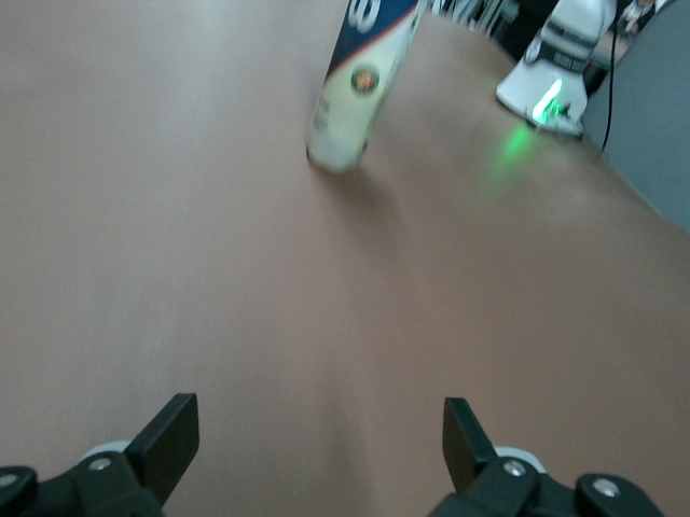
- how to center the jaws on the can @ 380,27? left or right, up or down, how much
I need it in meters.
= right 0.040 and up 0.265
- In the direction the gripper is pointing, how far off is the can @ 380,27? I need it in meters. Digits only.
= 0.254
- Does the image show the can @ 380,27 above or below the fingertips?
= above
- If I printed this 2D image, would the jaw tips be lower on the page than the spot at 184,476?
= no
